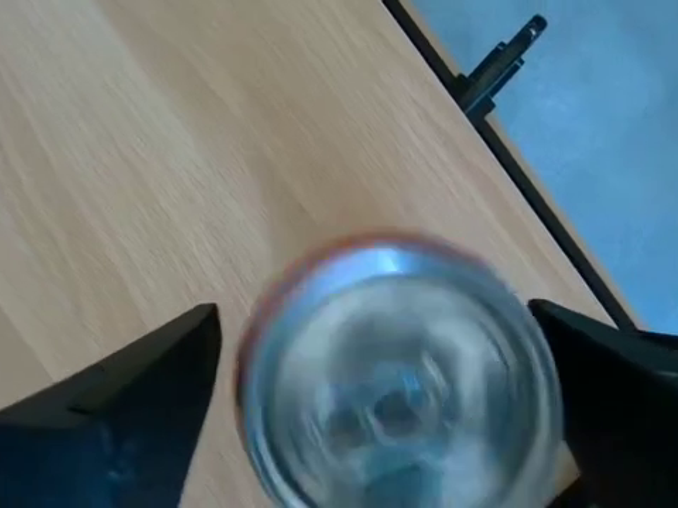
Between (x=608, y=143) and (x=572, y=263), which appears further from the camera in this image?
(x=608, y=143)

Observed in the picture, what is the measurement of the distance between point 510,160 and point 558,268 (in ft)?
0.186

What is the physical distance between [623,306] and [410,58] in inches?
6.19

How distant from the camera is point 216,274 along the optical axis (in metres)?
0.193

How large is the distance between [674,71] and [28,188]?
58.35 inches

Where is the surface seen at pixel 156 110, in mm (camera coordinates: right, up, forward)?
(-79, 62, 196)

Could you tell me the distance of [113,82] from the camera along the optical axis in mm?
195

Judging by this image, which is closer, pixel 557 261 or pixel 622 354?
pixel 622 354

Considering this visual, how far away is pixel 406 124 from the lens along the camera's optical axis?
0.209 meters

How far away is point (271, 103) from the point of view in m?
0.202

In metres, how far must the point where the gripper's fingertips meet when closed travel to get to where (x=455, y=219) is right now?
0.114

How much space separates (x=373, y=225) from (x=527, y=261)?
0.073 m

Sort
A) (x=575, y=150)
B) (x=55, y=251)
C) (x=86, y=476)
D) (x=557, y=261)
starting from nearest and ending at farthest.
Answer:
(x=86, y=476)
(x=55, y=251)
(x=557, y=261)
(x=575, y=150)

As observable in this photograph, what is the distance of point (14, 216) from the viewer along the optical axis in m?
0.186

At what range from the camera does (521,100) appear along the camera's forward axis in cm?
112.5

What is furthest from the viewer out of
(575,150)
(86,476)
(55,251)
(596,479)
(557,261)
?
(575,150)

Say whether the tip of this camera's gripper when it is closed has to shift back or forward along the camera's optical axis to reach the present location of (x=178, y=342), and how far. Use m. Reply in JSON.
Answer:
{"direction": "back", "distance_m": 0.026}

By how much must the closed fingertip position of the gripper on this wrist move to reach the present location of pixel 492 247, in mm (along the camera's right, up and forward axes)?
(61, 22, 100)

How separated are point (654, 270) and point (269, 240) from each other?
1.217 m

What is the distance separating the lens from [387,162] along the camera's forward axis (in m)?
0.207

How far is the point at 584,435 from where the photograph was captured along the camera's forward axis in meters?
0.085

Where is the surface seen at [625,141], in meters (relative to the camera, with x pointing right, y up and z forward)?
(0.711, 0.279, 1.149)

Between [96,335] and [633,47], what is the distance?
4.689 feet

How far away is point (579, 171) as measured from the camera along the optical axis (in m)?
1.125

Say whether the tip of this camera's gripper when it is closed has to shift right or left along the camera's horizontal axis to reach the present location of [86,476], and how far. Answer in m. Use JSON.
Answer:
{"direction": "left", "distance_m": 0.041}

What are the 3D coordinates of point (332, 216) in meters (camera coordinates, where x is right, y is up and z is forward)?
(-0.003, 0.016, 0.201)
